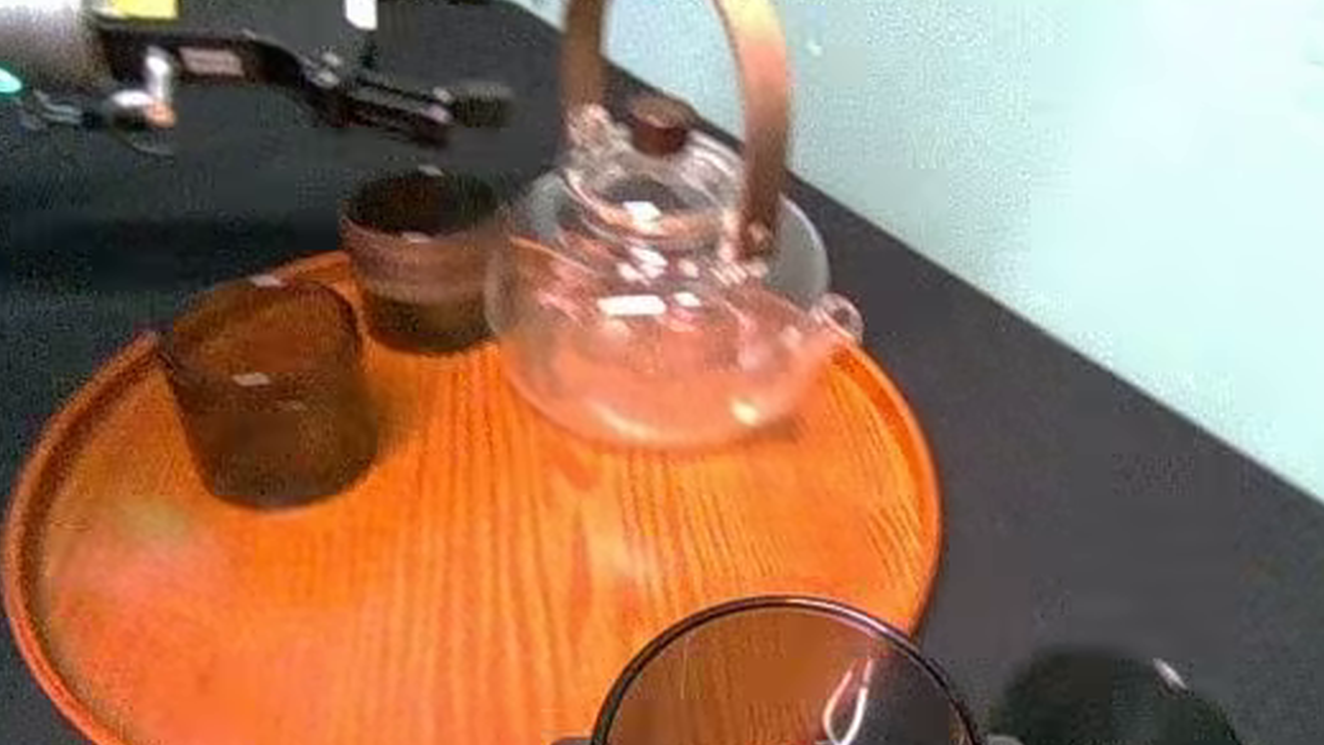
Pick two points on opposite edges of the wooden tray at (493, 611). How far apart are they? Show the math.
Actual size ≈ 29.6 cm
Opposite edges: (0, 587), (925, 607)
Size in pixels = √((925 - 0)² + (607 - 587)²) = 925 px
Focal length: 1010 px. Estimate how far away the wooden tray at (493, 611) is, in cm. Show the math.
Depth = focal length × actual size / size in pixels = 1010 × 29.6 / 925 = 32.3 cm
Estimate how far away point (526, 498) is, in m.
0.38
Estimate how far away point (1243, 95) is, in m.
0.41
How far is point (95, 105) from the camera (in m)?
0.39
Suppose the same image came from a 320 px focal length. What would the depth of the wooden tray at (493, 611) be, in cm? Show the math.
Depth = focal length × actual size / size in pixels = 320 × 29.6 / 925 = 10.2 cm
